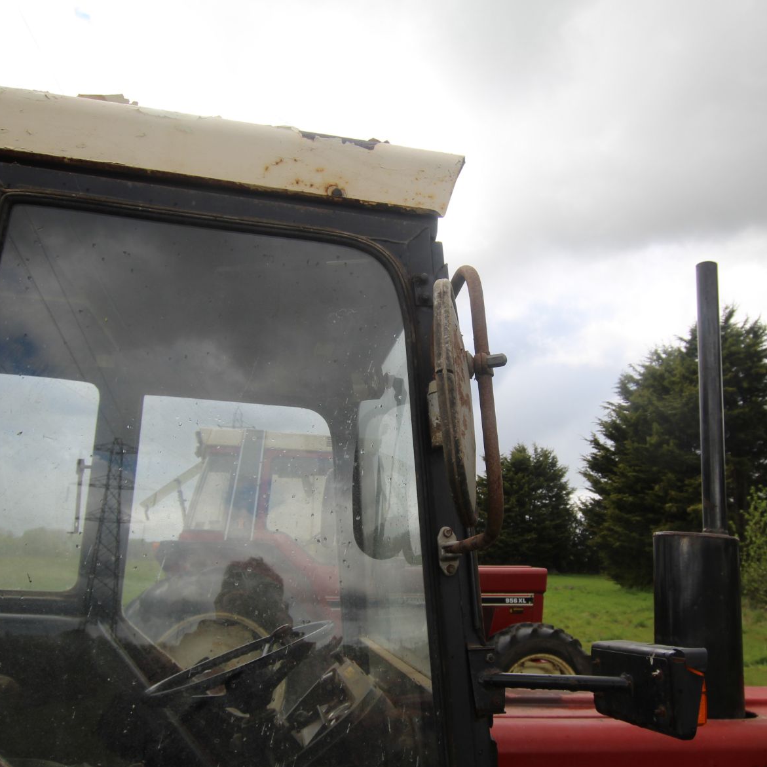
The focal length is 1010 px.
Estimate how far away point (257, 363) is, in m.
1.685
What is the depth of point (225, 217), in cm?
171.4
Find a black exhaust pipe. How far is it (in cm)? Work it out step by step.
Location: (706, 552)
Edges: (706, 262), (710, 718)
Span in pixels = √((710 − 706)² + (718 − 262)²) = 456 px
Real span ≈ 100.4 cm
Depth = focal length × real span / span in pixels = 1010 × 100.4 / 456 = 222.4 cm
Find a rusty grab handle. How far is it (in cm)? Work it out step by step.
Location: (487, 416)
Edges: (474, 268), (487, 544)
Span in pixels = √((487 − 474)² + (544 − 268)²) = 276 px
Real span ≈ 44.7 cm
Depth = focal length × real span / span in pixels = 1010 × 44.7 / 276 = 163.6 cm
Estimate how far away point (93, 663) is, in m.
1.561
